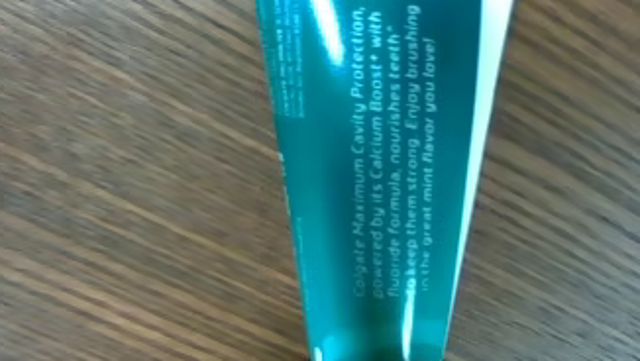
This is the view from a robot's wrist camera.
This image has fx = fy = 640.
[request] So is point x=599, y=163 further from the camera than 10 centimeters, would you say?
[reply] Nope
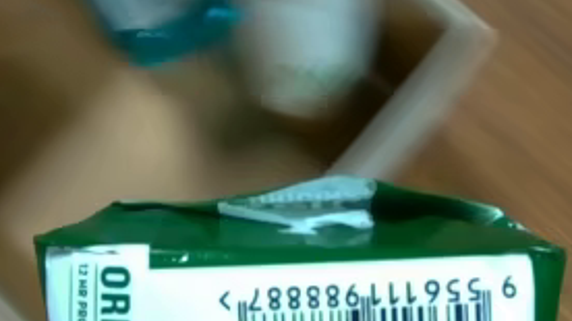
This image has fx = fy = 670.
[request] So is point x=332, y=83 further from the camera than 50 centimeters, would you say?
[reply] Nope
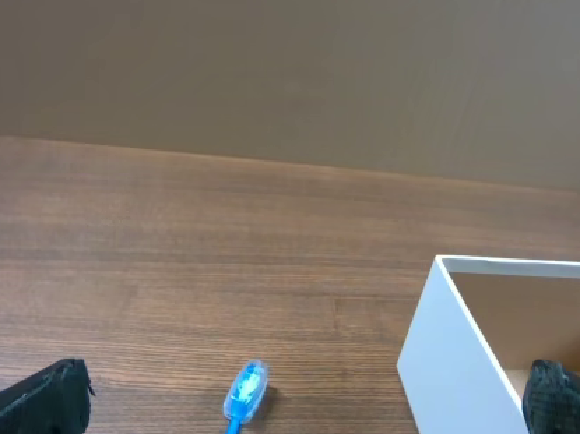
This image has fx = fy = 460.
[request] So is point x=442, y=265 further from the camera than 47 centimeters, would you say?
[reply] Nope
